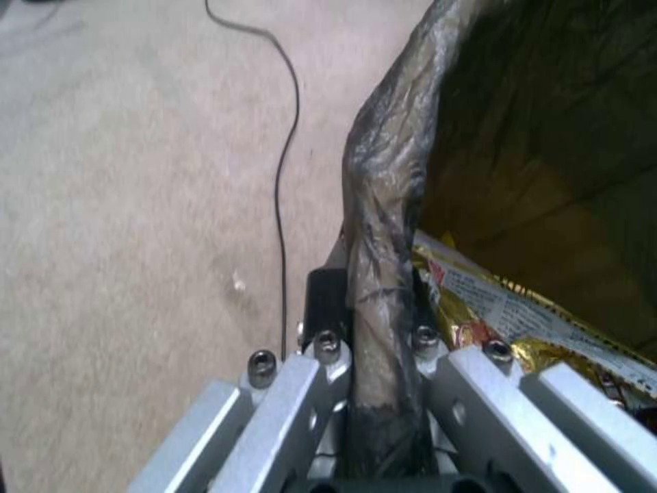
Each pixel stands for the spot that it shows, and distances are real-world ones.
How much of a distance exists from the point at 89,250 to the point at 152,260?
113 millimetres

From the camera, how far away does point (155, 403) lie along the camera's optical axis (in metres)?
0.435

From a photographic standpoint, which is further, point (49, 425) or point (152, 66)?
point (152, 66)

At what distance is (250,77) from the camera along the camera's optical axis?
808 millimetres

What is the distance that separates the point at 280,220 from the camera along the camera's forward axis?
1.948ft

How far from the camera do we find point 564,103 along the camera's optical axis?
18.4cm

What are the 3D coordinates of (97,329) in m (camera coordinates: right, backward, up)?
(-0.337, -0.483, -0.087)

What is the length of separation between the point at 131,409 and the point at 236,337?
0.487ft

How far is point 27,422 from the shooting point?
0.422 meters

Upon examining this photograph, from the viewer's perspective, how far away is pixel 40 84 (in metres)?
0.773

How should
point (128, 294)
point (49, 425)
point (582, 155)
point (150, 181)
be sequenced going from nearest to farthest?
1. point (582, 155)
2. point (49, 425)
3. point (128, 294)
4. point (150, 181)

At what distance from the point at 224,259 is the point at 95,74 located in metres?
0.579

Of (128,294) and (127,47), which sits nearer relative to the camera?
(128,294)

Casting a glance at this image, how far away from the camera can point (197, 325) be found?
0.492 meters

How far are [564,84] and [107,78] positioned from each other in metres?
0.944

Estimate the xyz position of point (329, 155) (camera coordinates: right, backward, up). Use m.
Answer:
(0.005, -0.679, 0.146)

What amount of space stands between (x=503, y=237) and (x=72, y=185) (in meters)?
0.727

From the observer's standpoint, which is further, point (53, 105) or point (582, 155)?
point (53, 105)

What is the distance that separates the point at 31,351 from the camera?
466 millimetres

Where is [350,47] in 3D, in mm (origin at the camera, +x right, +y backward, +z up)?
(62, -887, 408)

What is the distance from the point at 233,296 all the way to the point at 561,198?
432 millimetres

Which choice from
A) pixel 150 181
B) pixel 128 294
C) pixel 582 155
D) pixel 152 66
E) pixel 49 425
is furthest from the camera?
pixel 152 66

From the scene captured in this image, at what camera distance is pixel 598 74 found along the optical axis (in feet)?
0.557
